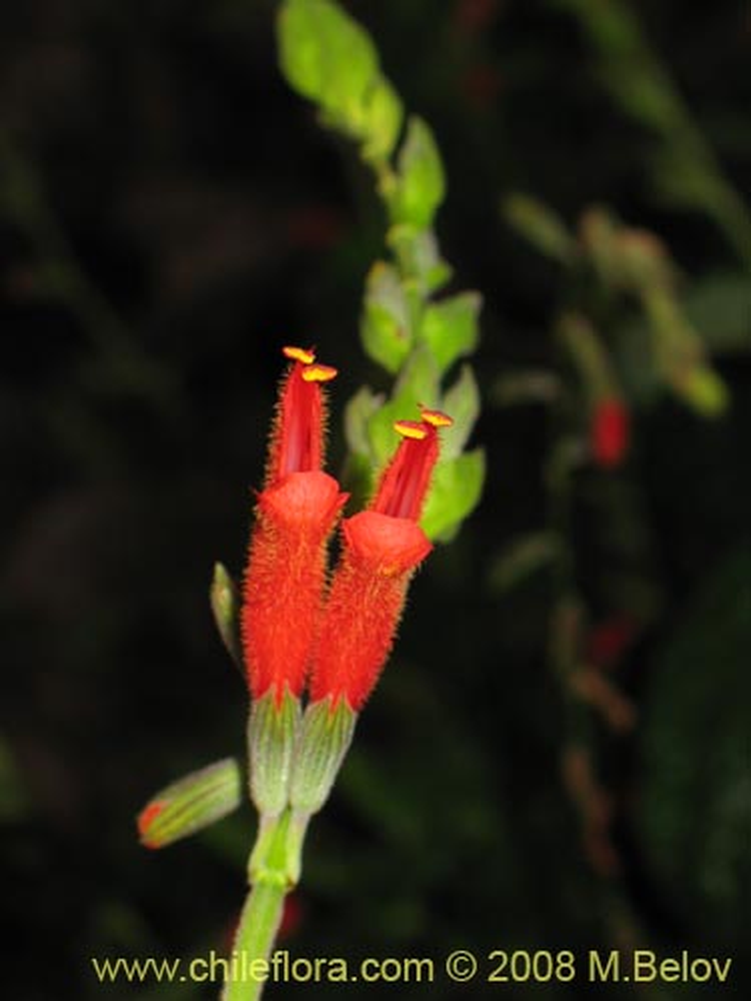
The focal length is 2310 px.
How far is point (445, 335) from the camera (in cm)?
17.8
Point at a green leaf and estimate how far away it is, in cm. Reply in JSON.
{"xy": [403, 403], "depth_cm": 16.7}
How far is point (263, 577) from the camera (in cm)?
16.4
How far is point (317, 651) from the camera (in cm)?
16.5
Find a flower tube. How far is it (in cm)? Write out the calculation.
Location: (289, 535)
Edges: (277, 703), (309, 351)
Span in pixels = √((309 − 277)² + (703 − 351)²) = 353 px
True span ≈ 2.5 cm
Depth = focal length × true span ÷ span in pixels = 2310 × 2.5 ÷ 353 = 16.4 cm
